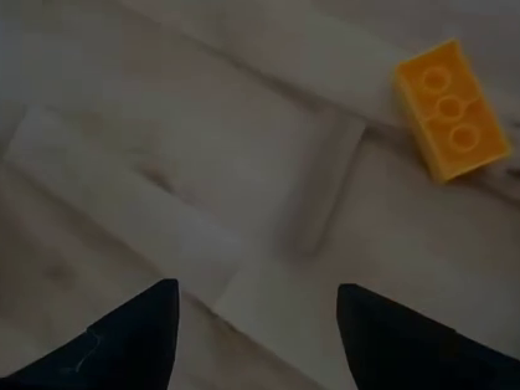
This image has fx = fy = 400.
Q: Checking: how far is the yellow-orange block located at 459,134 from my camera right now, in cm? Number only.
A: 19
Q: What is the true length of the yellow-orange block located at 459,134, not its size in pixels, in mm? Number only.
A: 63
